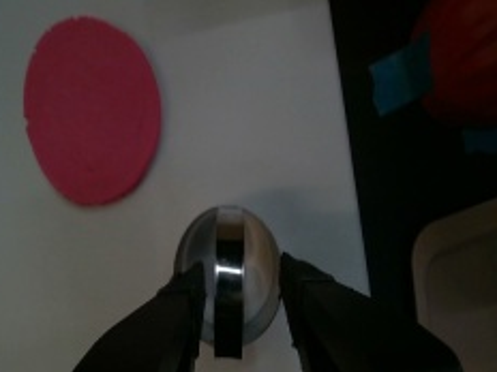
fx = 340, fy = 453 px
the pink dough disc - width (cm):
7.9
the pink dough disc distance to camera (cm):
18.8
